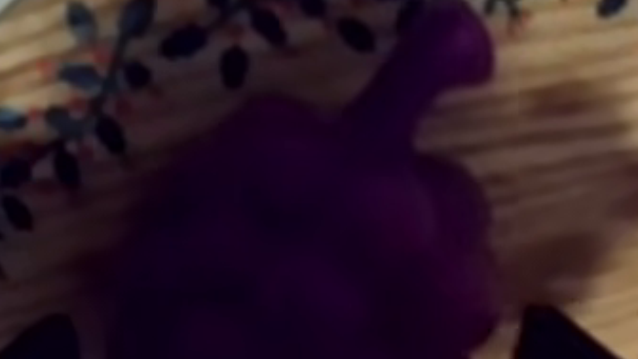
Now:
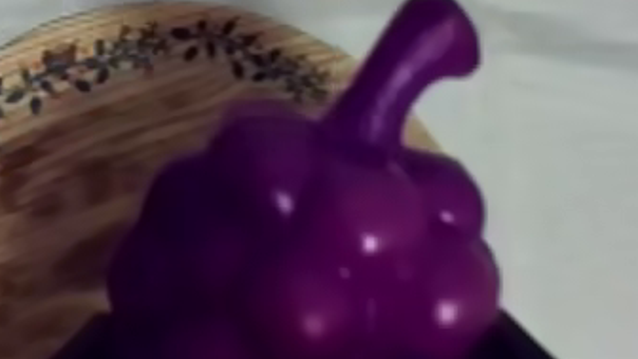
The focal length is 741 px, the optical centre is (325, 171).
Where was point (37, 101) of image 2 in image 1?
[237, 58]
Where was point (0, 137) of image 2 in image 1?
[137, 135]
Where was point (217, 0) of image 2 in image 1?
out of view
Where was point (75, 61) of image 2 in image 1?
out of view
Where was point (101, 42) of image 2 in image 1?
out of view
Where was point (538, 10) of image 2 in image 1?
out of view
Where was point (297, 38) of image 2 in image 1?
out of view
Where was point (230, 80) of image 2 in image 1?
out of view
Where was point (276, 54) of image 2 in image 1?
out of view
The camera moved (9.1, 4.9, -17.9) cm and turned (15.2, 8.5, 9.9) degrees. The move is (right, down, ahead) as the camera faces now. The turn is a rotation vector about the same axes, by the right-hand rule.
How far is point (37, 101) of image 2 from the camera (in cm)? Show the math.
In image 1: (237, 58)
Lens distortion: too large to triangulate
Depth ≈ 30.4 cm
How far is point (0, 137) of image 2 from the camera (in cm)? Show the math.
In image 1: (137, 135)
Lens distortion: too large to triangulate
Depth ≈ 30.0 cm
